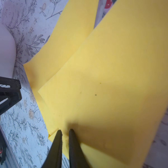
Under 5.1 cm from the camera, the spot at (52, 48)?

no

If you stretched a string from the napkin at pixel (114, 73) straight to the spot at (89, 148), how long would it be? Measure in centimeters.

6.5

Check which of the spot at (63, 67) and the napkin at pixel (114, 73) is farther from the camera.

spot at (63, 67)

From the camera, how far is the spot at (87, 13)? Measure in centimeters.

8.8

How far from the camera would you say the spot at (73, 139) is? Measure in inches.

3.1

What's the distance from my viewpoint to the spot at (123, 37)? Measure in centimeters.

7.1

